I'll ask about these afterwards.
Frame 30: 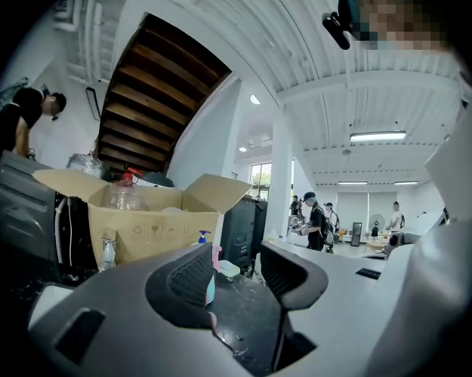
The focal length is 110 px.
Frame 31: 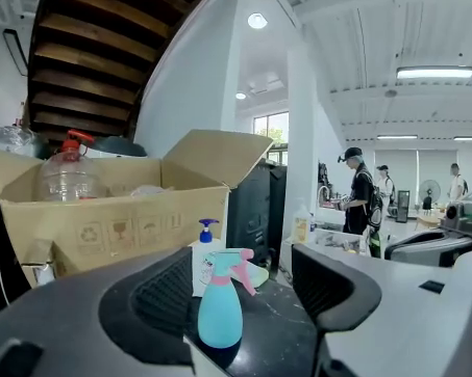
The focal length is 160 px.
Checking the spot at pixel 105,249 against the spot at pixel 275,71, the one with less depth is the spot at pixel 105,249.
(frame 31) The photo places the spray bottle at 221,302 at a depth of 23.3 cm.
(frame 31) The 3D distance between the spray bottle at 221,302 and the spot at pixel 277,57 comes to 274.3 cm.
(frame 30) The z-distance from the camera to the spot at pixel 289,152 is 148.0 cm.
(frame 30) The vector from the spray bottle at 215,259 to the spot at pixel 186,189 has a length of 74.0 cm.
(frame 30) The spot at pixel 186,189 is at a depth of 91.1 cm.
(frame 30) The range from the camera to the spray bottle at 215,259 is 29.3 cm.
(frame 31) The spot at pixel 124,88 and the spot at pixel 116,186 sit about 134.2 cm from each other.
